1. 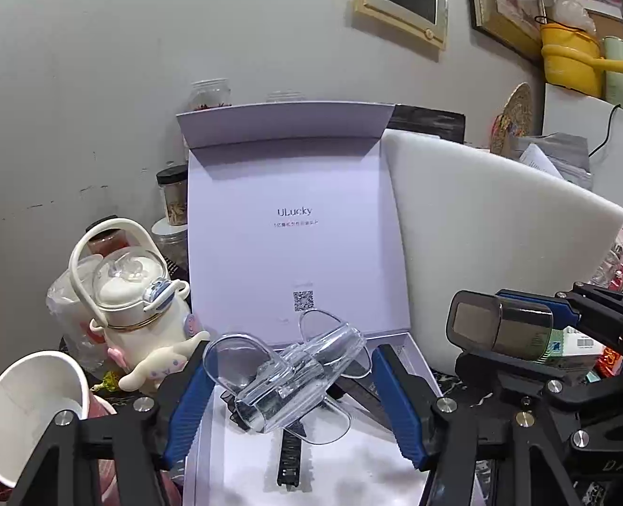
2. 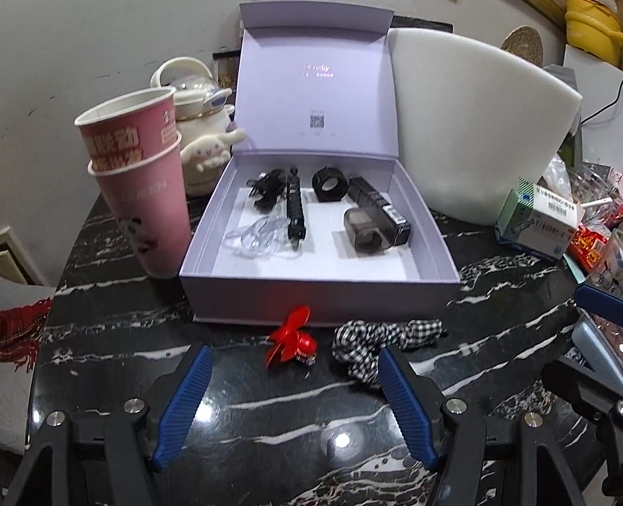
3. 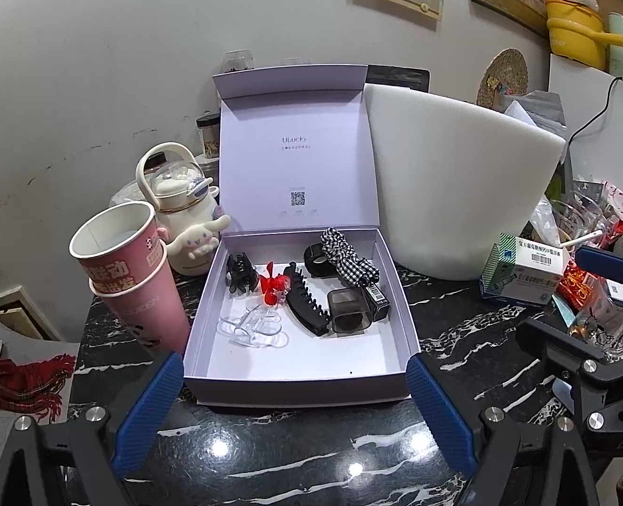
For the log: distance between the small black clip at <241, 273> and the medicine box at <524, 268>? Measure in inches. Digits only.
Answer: 15
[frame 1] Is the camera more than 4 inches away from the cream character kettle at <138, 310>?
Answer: Yep.
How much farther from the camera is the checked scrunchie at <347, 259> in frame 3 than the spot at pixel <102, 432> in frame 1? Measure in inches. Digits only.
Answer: 12
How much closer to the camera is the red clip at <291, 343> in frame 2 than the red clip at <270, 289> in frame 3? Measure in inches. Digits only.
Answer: 6
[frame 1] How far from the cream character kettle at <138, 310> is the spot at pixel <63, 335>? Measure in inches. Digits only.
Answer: 5
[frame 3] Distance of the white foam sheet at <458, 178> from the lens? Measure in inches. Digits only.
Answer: 12
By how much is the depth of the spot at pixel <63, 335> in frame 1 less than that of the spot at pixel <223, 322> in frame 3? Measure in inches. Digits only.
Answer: 5
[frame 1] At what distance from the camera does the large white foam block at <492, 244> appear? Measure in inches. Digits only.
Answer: 9
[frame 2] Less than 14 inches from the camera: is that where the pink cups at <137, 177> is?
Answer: Yep.
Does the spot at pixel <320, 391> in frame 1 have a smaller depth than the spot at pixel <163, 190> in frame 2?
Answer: Yep.
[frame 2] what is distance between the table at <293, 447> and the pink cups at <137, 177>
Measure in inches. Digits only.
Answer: 9
